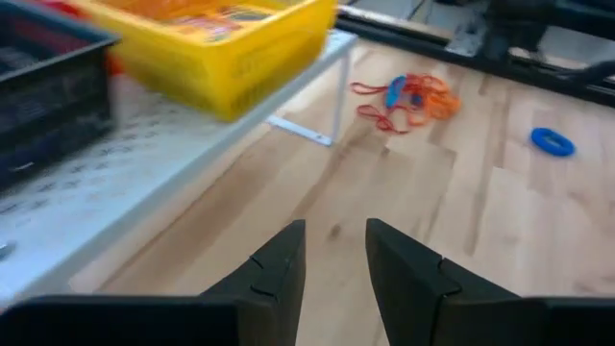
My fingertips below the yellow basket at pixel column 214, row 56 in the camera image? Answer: Yes
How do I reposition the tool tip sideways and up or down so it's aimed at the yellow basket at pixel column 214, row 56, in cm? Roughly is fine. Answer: 6 centimeters to the left; 6 centimeters up
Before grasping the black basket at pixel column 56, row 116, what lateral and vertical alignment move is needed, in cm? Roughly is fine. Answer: 13 centimeters to the left; 3 centimeters up
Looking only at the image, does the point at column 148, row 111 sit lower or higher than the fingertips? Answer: Higher
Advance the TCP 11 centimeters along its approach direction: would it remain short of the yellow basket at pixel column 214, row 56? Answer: No
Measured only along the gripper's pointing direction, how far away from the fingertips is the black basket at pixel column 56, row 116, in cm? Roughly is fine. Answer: 5 centimeters
